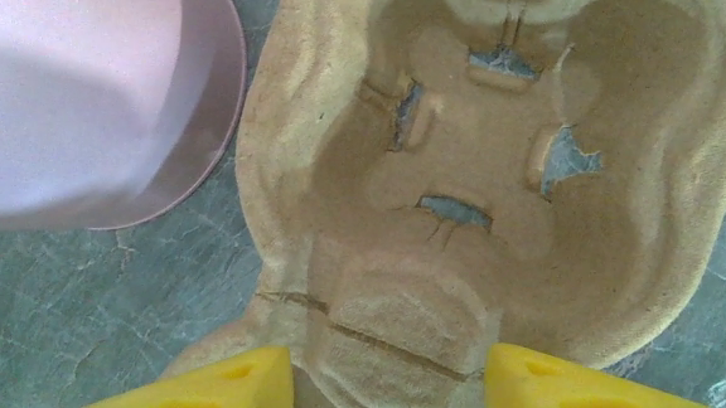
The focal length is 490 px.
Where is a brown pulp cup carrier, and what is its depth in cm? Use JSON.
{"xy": [460, 25], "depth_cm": 14.0}
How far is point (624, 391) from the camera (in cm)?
7.1
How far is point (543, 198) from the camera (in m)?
0.141
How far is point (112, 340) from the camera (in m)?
0.167
